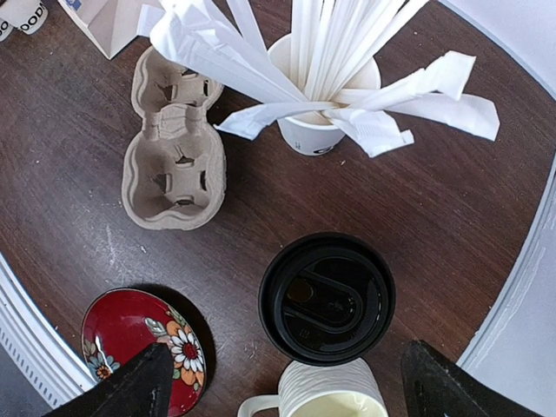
> Range to the surface at column 407, row 50 in cm?
31.5 cm
> What's the spatial distance between the surface at column 187, row 239 and the surface at column 386, row 271 in cm?
20.3 cm
> Pick the farther one: the surface at column 446, row 337 or the surface at column 370, row 69.
the surface at column 446, row 337
> Range to the surface at column 383, row 58 in cm?
31.4 cm
> Roughly how far is the surface at column 370, row 69 from the surface at column 407, row 50 in the actual scene in cm?
17.7 cm
